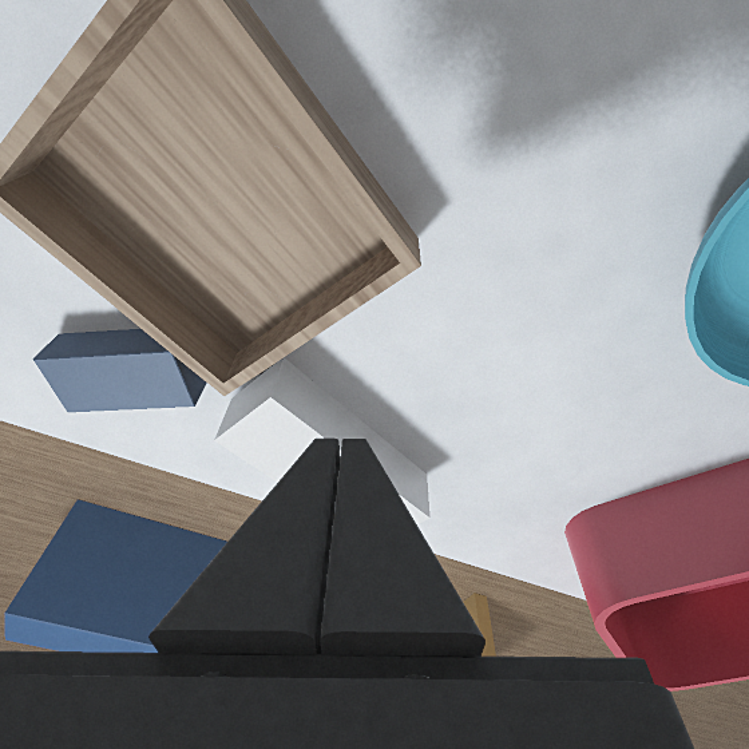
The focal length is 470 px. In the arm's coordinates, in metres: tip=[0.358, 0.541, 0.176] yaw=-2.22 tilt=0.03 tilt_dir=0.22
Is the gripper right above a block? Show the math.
Block: at (301, 416)
Where the gripper would land: (361, 282)
Gap right in the image ≈ -0.029 m
Gap up in the image ≈ -0.059 m
Image right, in the arm's axes = (cos(yaw), sin(yaw)) = (cos(-2.22), sin(-2.22)) = (-0.605, -0.797)
Image up, in the arm's axes = (-sin(yaw), cos(yaw)) = (0.797, -0.605)
Move = gap right · image right + gap up · image up = -0.029 · (-0.605, -0.797) + (-0.059) · (0.797, -0.605) = (-0.029, 0.059) m
Goal = tip + move = (0.358, 0.541) + (-0.029, 0.059) = (0.329, 0.600) m
Length of the move = √((-0.029)² + 0.059²) = 0.066 m
Lined up (within 0.02 m)? 0.066 ≥ 0.02, so no
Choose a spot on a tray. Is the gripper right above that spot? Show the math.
Tray: at (201, 187)
Where the gripper would land: (361, 282)
Gap right in the image ≈ -0.065 m
Gap up in the image ≈ 0.043 m
Image right, in the arm's axes = (cos(yaw), sin(yaw)) = (cos(-2.22), sin(-2.22)) = (-0.605, -0.797)
Image up, in the arm's axes = (-sin(yaw), cos(yaw)) = (0.797, -0.605)
Move = gap right · image right + gap up · image up = -0.065 · (-0.605, -0.797) + 0.043 · (0.797, -0.605) = (0.074, 0.026) m
Goal = tip + move = (0.358, 0.541) + (0.074, 0.026) = (0.432, 0.567) m
Length of the move = √(0.074² + 0.026²) = 0.078 m
Lined up (within 0.02 m)? 0.078 ≥ 0.02, so no
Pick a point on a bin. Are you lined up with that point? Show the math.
Bin: at (670, 559)
Where the gripper would land: (361, 282)
Gap right in the image ≈ 0.178 m
Gap up in the image ≈ -0.149 m
Image right, in the arm's axes = (cos(yaw), sin(yaw)) = (cos(-2.22), sin(-2.22)) = (-0.605, -0.797)
Image up, in the arm's axes = (-sin(yaw), cos(yaw)) = (0.797, -0.605)
Move = gap right · image right + gap up · image up = 0.178 · (-0.605, -0.797) + (-0.149) · (0.797, -0.605) = (-0.226, -0.052) m
Goal = tip + move = (0.358, 0.541) + (-0.226, -0.052) = (0.132, 0.489) m
Length of the move = √((-0.226)² + (-0.052)²) = 0.232 m
Lined up (within 0.02 m)? 0.232 ≥ 0.02, so no
